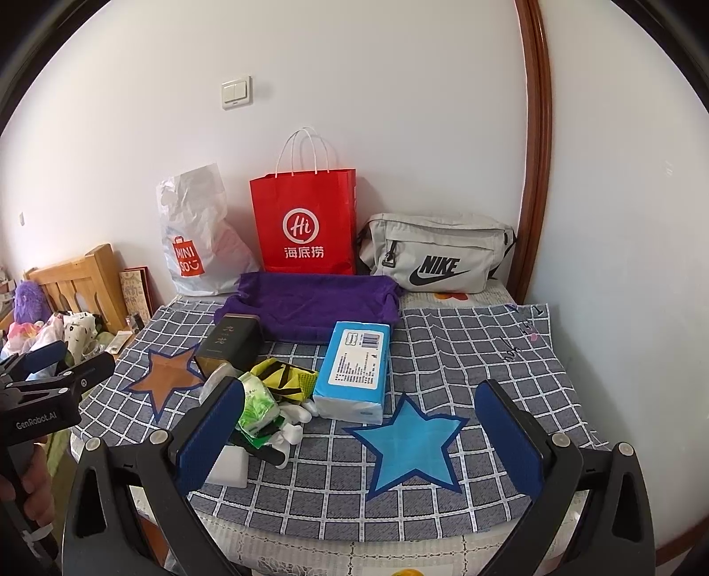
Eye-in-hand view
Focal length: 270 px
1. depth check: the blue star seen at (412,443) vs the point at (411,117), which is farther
the point at (411,117)
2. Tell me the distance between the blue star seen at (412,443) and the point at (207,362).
32.7 centimetres
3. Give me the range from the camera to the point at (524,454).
6.3 centimetres
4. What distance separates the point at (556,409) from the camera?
32.6 centimetres
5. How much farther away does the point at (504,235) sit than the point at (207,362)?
23.7 centimetres
